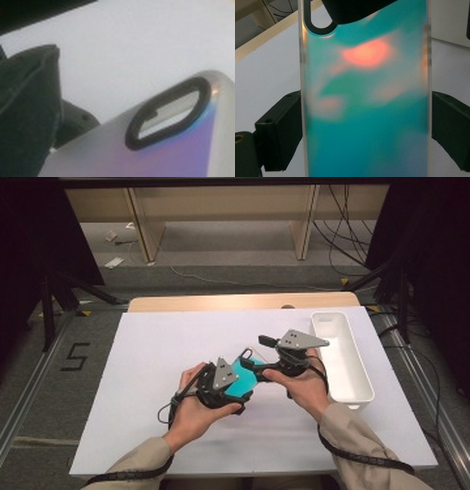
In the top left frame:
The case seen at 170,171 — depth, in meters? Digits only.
0.087
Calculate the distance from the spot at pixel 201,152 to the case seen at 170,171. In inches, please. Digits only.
0.4
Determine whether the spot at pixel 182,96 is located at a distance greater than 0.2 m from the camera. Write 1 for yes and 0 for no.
0
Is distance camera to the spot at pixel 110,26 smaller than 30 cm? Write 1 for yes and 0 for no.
0
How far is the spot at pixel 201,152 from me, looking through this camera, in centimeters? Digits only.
8.3
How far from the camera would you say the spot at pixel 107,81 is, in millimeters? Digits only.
372
